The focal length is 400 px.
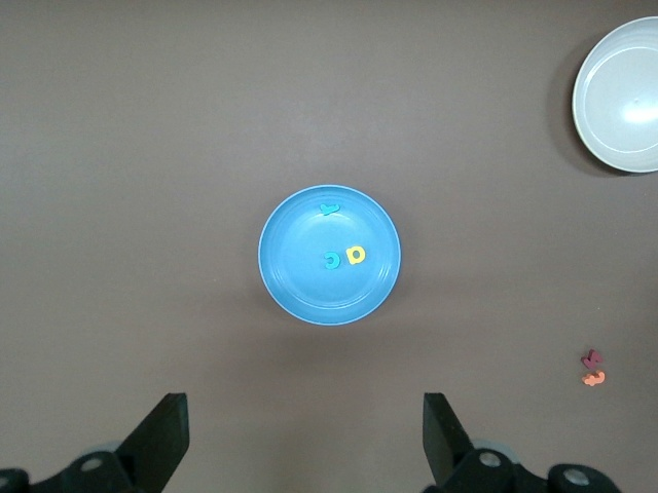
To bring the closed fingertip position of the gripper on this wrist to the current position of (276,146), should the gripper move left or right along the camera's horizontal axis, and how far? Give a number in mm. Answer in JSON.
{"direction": "left", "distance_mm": 68}

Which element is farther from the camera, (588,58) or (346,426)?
(346,426)

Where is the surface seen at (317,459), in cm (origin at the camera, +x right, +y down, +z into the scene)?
(-2.3, 32.6, 61.9)

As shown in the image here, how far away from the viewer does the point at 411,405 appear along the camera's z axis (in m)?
0.606

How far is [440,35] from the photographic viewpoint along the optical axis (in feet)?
1.754

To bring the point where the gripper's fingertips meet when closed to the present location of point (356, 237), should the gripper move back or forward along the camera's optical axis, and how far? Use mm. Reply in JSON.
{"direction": "forward", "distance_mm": 402}

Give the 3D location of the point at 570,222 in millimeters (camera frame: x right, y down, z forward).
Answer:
(341, -41, 568)

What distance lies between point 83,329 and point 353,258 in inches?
16.47

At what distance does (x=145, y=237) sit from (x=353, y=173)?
12.34 inches

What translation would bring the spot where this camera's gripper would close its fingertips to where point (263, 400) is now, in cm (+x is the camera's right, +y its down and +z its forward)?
(-9.4, 16.6, 44.3)

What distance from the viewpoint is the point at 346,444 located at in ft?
2.020

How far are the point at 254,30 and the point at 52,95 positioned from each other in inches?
11.61

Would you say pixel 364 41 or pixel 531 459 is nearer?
pixel 364 41

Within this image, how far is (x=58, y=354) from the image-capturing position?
600mm

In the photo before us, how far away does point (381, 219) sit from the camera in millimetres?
552

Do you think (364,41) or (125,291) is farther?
(125,291)

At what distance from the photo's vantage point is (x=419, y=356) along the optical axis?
0.596m

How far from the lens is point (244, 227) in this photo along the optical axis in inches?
22.52

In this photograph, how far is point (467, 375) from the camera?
1.967ft

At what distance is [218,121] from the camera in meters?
0.552

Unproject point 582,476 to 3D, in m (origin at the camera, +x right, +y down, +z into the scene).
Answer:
(0.059, 0.053, 0.094)

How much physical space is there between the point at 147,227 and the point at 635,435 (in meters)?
0.803

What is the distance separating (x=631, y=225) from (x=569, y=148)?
146mm

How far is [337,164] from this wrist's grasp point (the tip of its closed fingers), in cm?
43.6

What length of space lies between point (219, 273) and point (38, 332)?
0.293m
